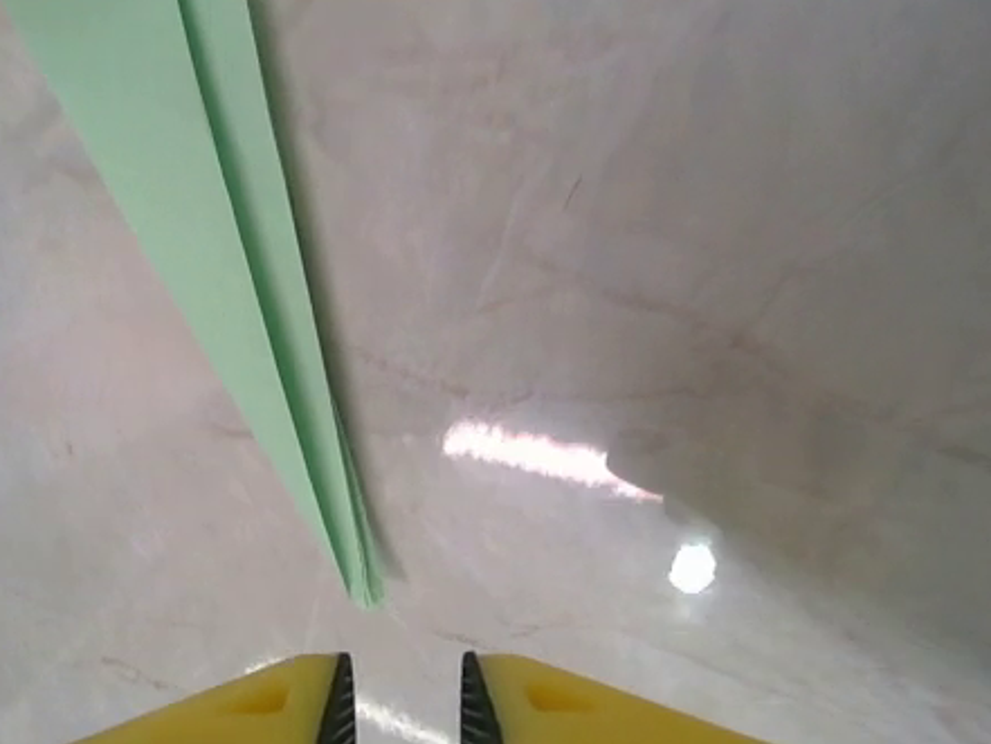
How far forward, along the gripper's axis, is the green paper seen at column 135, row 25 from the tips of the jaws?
8.0 cm.
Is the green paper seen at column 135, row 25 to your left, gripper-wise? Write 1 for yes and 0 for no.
1
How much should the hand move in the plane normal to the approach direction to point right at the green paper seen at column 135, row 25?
4.2 cm left, 5.9 cm up.
